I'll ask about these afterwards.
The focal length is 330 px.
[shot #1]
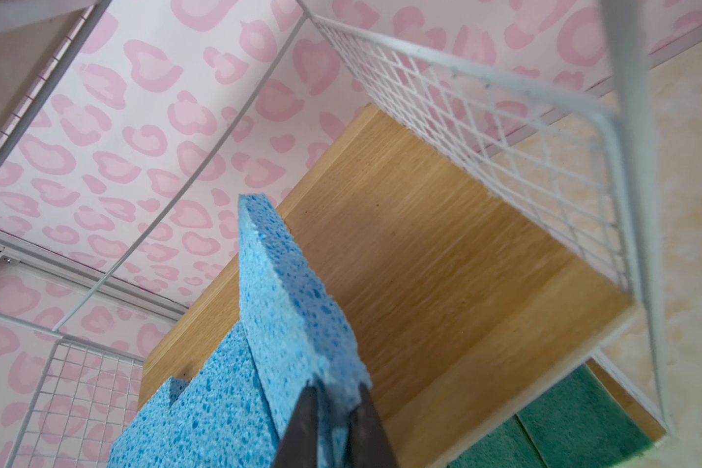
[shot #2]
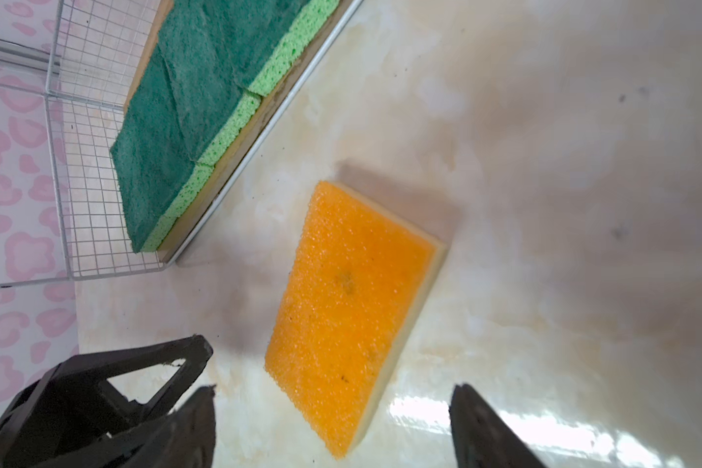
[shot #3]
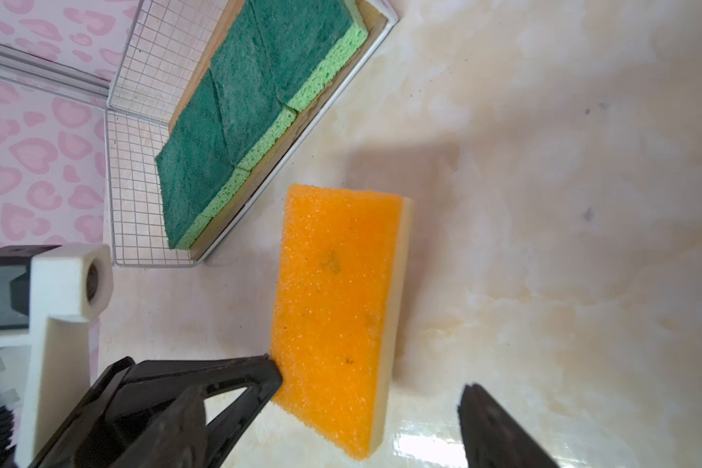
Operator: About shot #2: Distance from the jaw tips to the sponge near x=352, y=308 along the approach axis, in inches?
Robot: 2.3 inches in the pointing direction.
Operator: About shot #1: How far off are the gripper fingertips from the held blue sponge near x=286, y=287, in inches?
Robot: About 1.4 inches.
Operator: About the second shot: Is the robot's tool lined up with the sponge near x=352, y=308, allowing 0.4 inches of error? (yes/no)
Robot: No.
